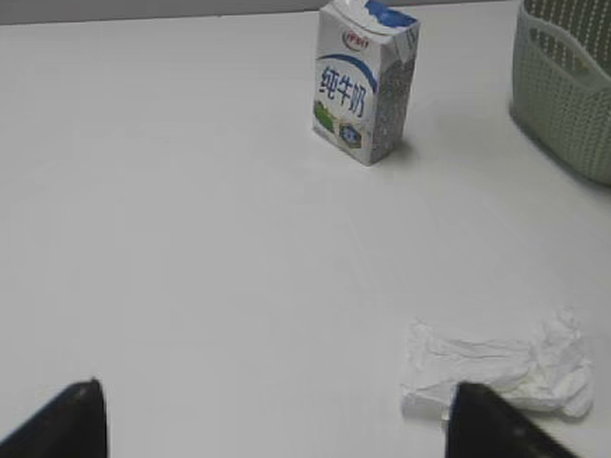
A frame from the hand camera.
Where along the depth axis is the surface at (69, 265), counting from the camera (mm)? about 458 millimeters
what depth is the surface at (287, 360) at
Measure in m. about 0.408 meters
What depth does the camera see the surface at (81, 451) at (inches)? about 4.0 inches
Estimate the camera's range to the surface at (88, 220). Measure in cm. about 48.8 centimeters
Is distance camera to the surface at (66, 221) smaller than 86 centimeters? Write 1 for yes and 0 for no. 1
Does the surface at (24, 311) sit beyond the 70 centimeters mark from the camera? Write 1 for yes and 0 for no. 0
